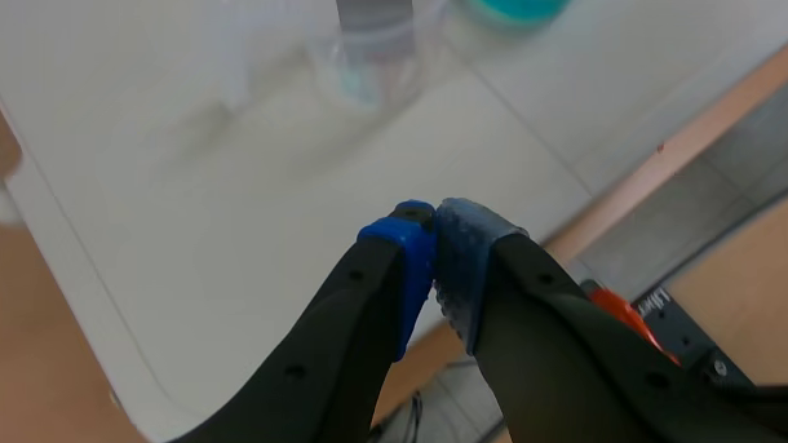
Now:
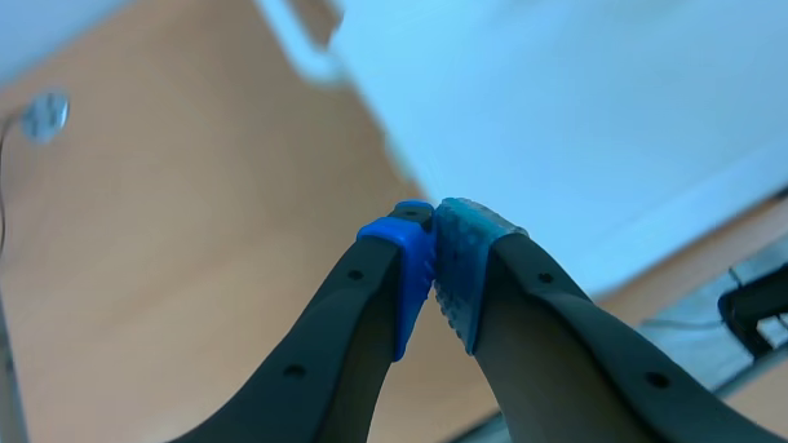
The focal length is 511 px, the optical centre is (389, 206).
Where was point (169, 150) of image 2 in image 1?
out of view
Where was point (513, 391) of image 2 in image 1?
on the gripper
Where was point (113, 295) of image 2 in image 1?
out of view
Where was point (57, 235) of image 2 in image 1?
out of view
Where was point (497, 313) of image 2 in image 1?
on the gripper
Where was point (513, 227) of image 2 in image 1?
on the gripper
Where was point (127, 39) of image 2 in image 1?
out of view
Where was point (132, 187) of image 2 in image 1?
out of view
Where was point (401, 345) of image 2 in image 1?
on the gripper
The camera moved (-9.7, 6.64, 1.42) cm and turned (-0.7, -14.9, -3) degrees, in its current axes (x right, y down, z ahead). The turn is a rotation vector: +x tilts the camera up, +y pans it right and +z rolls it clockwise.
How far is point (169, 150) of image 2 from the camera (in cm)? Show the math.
Same point in image 1: out of view, so can't triangulate
Estimated depth ≈ 63.3 cm
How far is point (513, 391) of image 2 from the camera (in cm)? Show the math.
Same point in image 1: it moves with the camera, so can't triangulate
Estimated depth ≈ 9.5 cm
